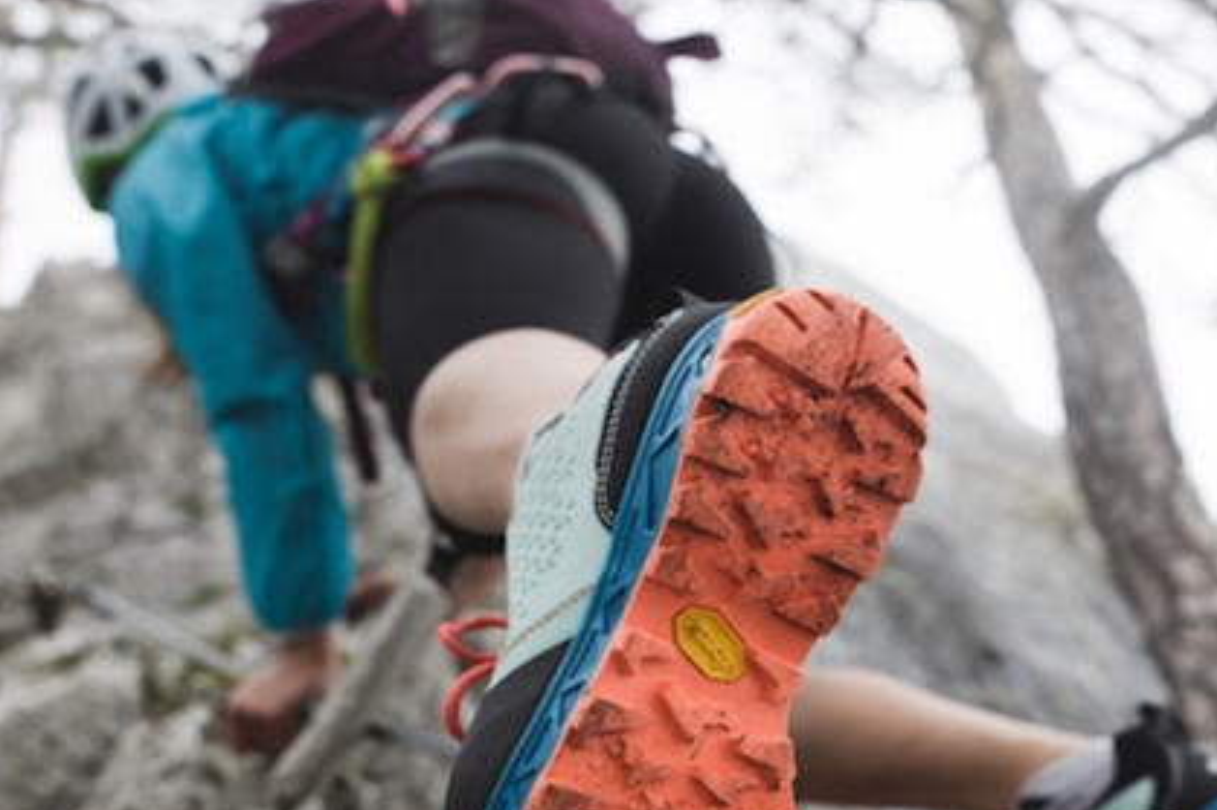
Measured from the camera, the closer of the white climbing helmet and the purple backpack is the purple backpack.
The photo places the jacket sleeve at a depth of 1.5 metres.
